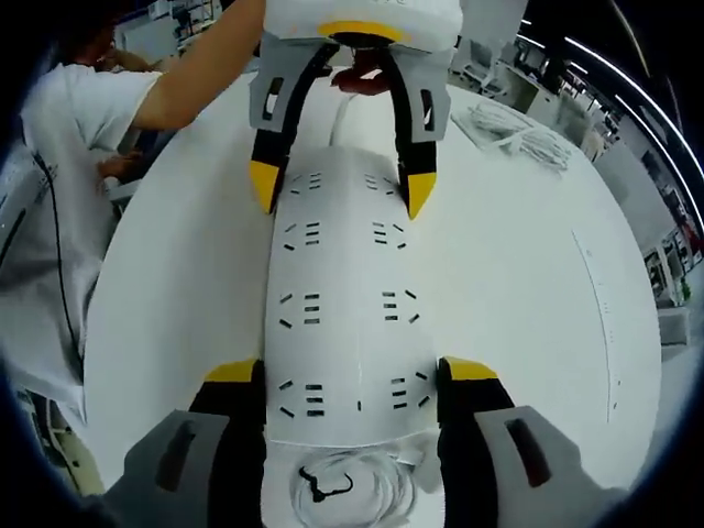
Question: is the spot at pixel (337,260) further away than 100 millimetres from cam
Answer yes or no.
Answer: yes

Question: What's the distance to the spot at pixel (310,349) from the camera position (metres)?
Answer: ~0.108 metres

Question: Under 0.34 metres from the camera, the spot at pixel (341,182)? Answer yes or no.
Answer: yes

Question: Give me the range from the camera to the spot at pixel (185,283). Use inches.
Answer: ~5.6 inches

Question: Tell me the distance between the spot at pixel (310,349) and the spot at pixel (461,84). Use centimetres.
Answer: ~359.8 centimetres

